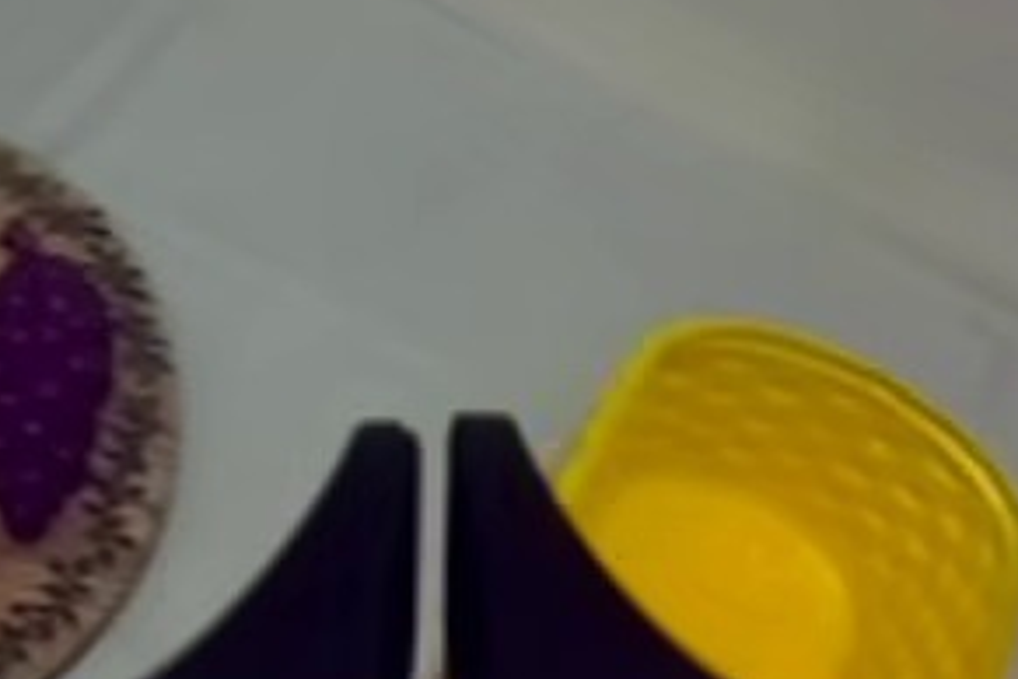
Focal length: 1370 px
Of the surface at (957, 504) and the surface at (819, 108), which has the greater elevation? surface at (957, 504)
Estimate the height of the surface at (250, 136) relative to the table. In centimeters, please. 0.0
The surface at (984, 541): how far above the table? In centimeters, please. 8.1
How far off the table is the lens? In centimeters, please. 51.3
